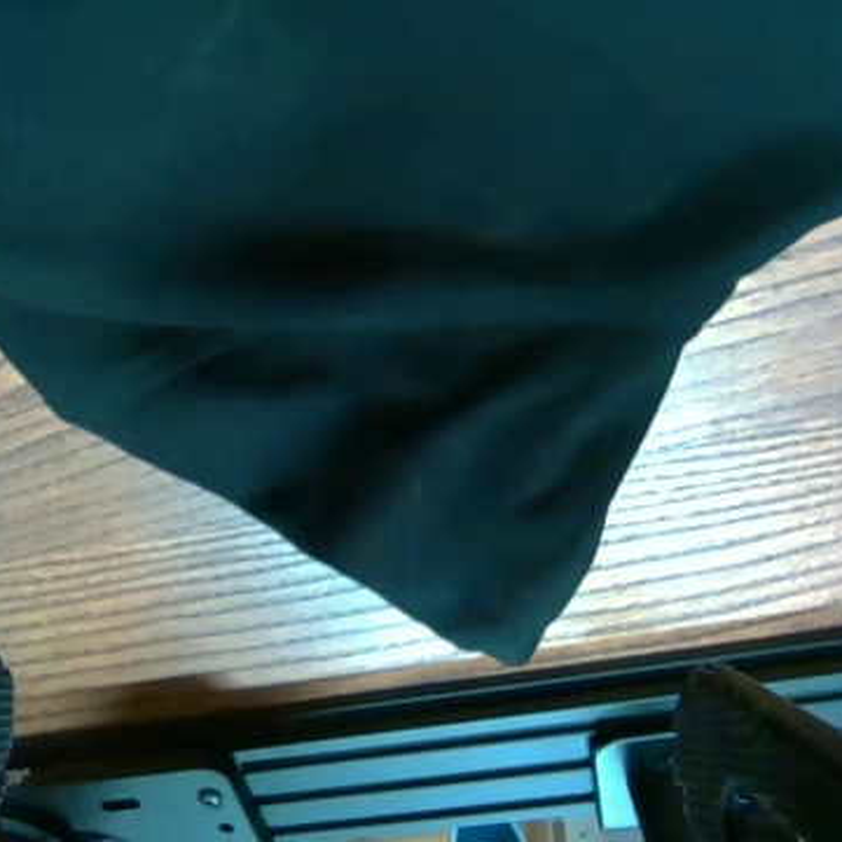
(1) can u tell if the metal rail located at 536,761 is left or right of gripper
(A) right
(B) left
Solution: A
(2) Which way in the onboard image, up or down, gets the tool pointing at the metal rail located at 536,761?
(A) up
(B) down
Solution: B
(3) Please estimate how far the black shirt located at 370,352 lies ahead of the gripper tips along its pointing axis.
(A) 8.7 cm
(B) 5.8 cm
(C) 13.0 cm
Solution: C
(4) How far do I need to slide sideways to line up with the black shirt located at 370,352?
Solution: 0.6 cm right
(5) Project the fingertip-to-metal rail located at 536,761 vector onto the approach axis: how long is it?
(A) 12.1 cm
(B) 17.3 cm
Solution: A
